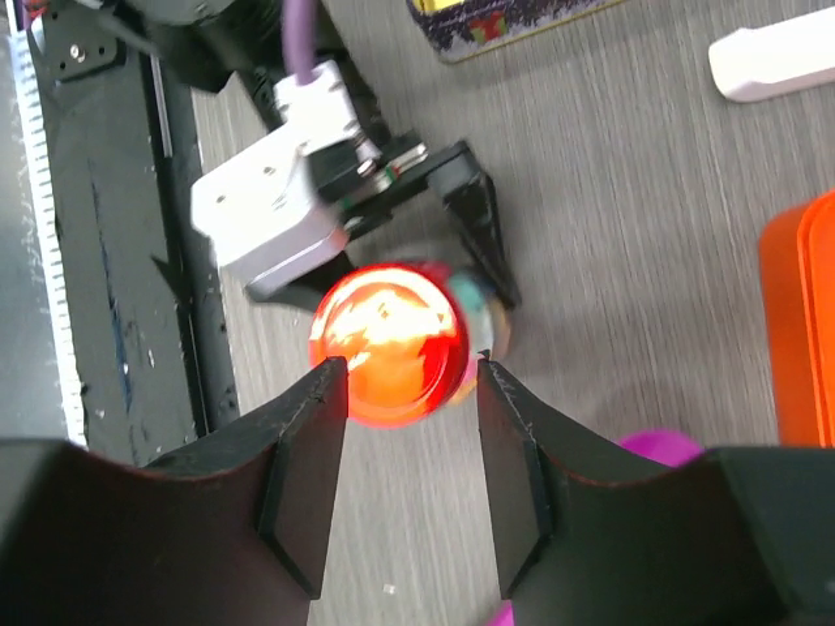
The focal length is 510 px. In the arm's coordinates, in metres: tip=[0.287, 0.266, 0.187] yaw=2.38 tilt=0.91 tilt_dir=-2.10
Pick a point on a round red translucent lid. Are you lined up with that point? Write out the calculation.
Round red translucent lid: pixel (395, 325)
Where the gripper would land, going straight down: (441, 361)
Error right in the image ≈ -0.017 m
Error up in the image ≈ 0.012 m
Image right, in the arm's axes = (cos(yaw), sin(yaw)) = (cos(2.38), sin(2.38)) = (-0.724, 0.690)
Image up, in the arm's axes = (-sin(yaw), cos(yaw)) = (-0.690, -0.724)
Move = error right × image right + error up × image up = -0.017 × (-0.724, 0.690) + 0.012 × (-0.690, -0.724) = (0.004, -0.020) m
Target = tip + move = (0.287, 0.266) + (0.004, -0.020) = (0.291, 0.246) m
Length of the move = √(0.004² + (-0.020)²) = 0.02040 m
Lined up (within 0.02 m)? 0.02040 ≥ 0.02, so no
